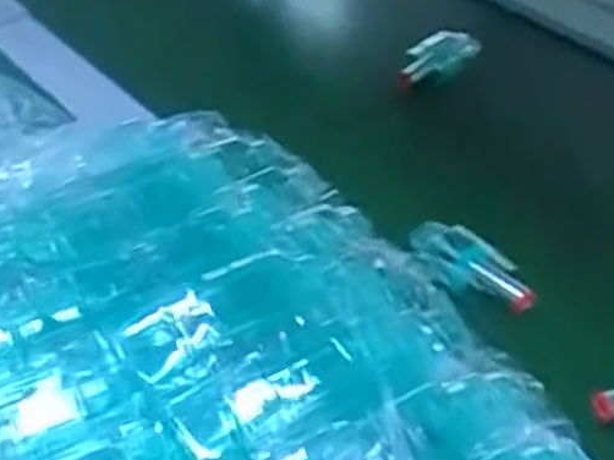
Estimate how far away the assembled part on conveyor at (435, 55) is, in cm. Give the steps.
Edges: (399, 80), (478, 40)
Physical size ≈ 6.6 cm
Size in pixels = √((478 − 399)² + (80 − 40)²) = 89 px
Focal length ≈ 900 px
Distance from the camera = focal length × physical size ÷ size in pixels = 900 × 6.6 ÷ 89 = 66.7 cm
